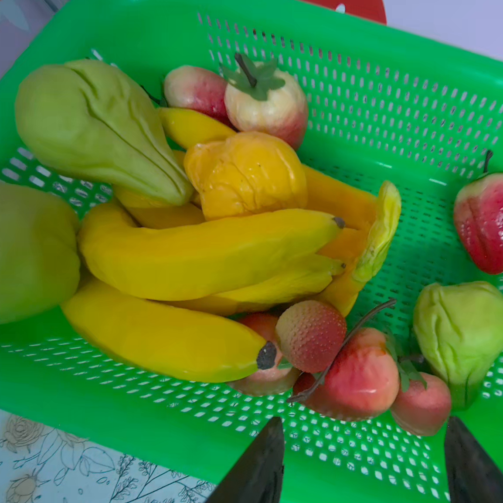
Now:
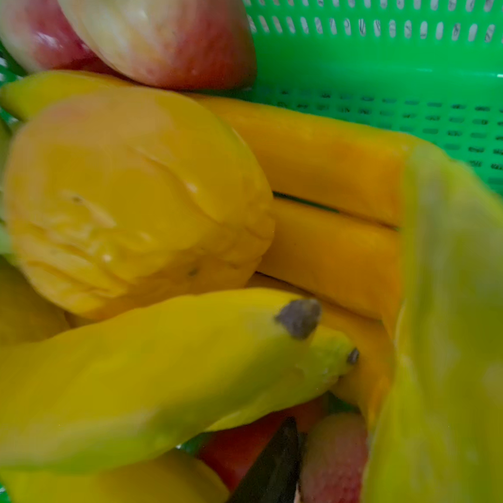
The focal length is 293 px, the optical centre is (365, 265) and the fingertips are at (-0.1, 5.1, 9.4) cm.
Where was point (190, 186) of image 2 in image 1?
[291, 176]
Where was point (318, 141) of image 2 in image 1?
[330, 187]
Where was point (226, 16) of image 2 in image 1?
[301, 121]
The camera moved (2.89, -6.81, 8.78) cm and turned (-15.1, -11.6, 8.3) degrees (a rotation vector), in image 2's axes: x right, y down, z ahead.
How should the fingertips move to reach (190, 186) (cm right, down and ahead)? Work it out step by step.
In image 1: (291, 176)
Lens distortion: small
Without the rotation = (291, 176) rotated by (15.1, 11.6, -8.3) degrees = (328, 96)
Parallax in x = 328 - 190 = 138 px
Pixels from centre = 328 - 365 = -37 px
Depth = (focal length · move right - pixels from centre · move ahead) / parallax = (293 · 2.89 - (-37) · 8.78) / 138 = (846.77 - (-324.86)) / 138 = 1171.63 / 138 = 8.5 cm
Right of the camera ≈ -5.1 cm
Down from the camera ≈ -2.1 cm
Offset = (right, down, depth) - fingertips = (-5.1, -2.1, 8.5) - (-0.1, 5.1, 9.4) = (-5.0, -7.2, -0.9) cm
Between the fingers? no
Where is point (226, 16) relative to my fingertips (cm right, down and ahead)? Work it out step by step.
In image 1: (301, 121)
Lens distortion: small
Without the rotation = (301, 121) rotated by (15.1, 11.6, -8.3) degrees = (326, 25)
Parallax in x = 326 - 226 = 100 px
Pixels from centre = 326 - 365 = -39 px
Depth = (focal length · move right - pixels from centre · move ahead) / parallax = (293 · 2.89 - (-39) · 8.78) / 100 = (846.77 - (-342.42)) / 100 = 1189.19 / 100 = 11.9 cm
Right of the camera ≈ -5.6 cm
Down from the camera ≈ -9.5 cm
Offset = (right, down, depth) - fingertips = (-5.6, -9.5, 11.9) - (-0.1, 5.1, 9.4) = (-5.5, -14.6, 2.5) cm
Between the fingers? no
